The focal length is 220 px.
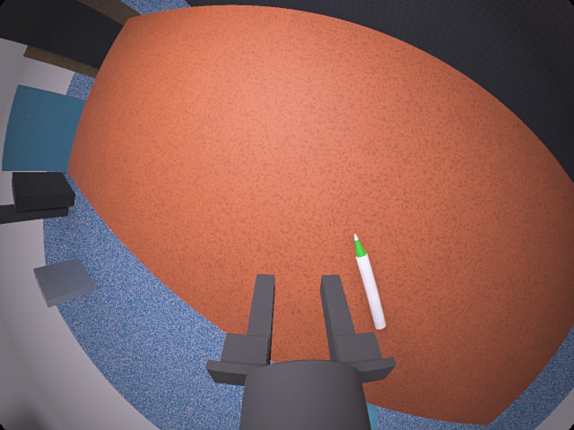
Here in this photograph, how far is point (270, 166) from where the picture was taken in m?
0.278

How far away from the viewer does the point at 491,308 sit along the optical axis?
209mm

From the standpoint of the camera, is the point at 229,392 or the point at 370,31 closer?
the point at 370,31

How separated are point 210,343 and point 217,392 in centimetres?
61.7

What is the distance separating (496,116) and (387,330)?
0.343 meters

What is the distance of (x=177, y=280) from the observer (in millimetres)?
339

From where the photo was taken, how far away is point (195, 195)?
0.312 metres

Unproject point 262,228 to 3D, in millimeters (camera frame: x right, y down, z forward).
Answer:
(-32, 18, 288)

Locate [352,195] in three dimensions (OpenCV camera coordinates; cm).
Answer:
(7.9, -2.3, 25.5)

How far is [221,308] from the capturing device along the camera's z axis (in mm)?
319

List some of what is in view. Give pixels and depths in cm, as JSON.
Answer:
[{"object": "marker", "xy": [369, 285], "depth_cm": 24.4}]

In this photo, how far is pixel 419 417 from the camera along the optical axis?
976 millimetres

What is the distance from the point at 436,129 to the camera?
0.219 m

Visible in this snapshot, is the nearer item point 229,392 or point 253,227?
point 253,227

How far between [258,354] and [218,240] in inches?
9.04

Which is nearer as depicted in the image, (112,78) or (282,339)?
(282,339)

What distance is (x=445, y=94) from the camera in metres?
0.208

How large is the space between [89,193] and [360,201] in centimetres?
62.2
